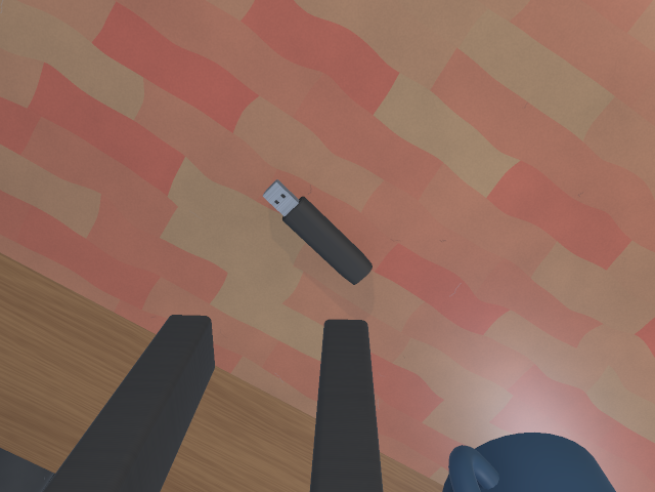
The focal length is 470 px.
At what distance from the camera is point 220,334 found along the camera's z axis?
21.7 cm

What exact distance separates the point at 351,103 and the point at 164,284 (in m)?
0.111

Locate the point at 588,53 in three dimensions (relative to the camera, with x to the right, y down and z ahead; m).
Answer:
(0.095, -0.069, 0.171)

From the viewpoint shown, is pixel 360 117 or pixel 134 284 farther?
pixel 134 284

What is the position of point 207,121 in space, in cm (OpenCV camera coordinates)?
(-4.6, -4.8, 18.2)

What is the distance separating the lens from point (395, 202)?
7.59 inches

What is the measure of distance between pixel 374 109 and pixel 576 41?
7.6 centimetres

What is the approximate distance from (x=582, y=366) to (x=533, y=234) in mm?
73

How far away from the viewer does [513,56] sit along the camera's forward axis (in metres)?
0.172

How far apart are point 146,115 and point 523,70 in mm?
142

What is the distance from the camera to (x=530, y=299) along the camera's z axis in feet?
0.681

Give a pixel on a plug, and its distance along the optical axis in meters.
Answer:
[319,233], 0.187 meters

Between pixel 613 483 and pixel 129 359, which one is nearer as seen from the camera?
pixel 129 359

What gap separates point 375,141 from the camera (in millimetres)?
184

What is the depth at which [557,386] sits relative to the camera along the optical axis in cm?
22.4

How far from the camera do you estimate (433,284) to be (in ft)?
0.675

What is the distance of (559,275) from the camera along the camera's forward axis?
0.203 metres

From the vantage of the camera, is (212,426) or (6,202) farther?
(212,426)
